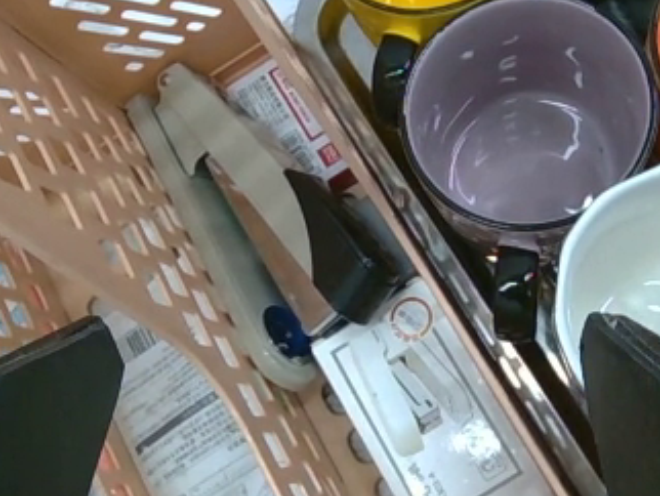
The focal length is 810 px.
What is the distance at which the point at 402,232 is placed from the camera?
10.74 inches

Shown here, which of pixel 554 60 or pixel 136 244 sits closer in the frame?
pixel 136 244

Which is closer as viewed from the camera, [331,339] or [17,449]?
[17,449]

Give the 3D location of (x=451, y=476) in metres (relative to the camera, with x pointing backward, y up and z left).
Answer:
(-0.299, -0.085, -0.046)

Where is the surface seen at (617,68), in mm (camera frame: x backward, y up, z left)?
(-285, 65, -105)

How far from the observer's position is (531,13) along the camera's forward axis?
28.6 cm

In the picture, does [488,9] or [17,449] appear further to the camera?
[488,9]

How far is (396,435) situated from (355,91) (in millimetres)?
163

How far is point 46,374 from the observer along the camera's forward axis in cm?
12.3

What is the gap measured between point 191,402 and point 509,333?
0.149 m

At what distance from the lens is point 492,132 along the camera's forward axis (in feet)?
1.159

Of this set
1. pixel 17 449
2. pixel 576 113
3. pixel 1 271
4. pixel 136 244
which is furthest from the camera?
pixel 1 271

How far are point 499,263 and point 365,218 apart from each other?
74 millimetres

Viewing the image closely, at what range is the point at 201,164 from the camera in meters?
0.353

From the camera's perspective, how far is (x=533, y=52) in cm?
30.9

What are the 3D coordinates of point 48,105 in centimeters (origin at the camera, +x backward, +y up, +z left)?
(-28.3, 4.9, 9.7)

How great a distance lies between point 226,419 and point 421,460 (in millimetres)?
90

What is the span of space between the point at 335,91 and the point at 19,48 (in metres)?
0.143

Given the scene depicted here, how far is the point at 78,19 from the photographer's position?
1.020 feet

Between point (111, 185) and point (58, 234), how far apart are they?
70 millimetres

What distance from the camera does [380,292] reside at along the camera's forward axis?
0.308 metres

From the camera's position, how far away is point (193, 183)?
352 millimetres

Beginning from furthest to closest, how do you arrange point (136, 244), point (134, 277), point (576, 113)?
point (576, 113), point (136, 244), point (134, 277)
